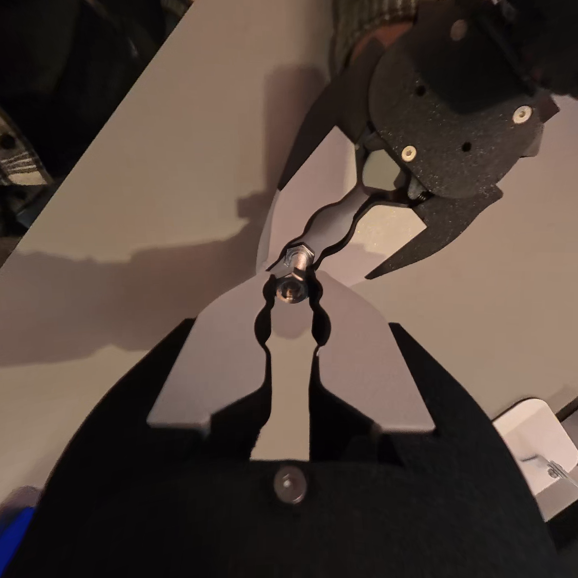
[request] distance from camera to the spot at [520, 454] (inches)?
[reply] 14.1 in
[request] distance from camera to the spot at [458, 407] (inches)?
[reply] 2.6 in
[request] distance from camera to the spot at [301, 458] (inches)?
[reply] 13.0 in
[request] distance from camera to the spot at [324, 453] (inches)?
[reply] 12.7 in
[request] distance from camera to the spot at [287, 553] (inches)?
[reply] 1.6 in
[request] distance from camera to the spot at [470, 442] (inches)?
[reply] 2.3 in
